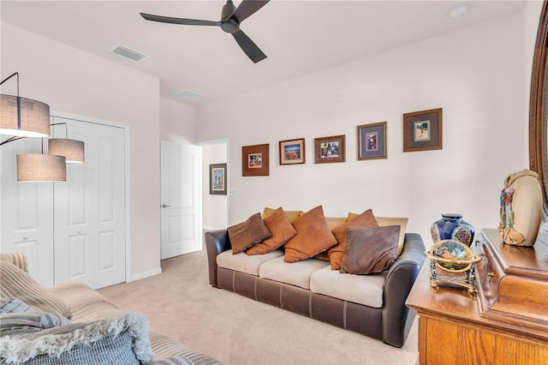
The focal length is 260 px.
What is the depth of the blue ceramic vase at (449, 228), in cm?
143.1
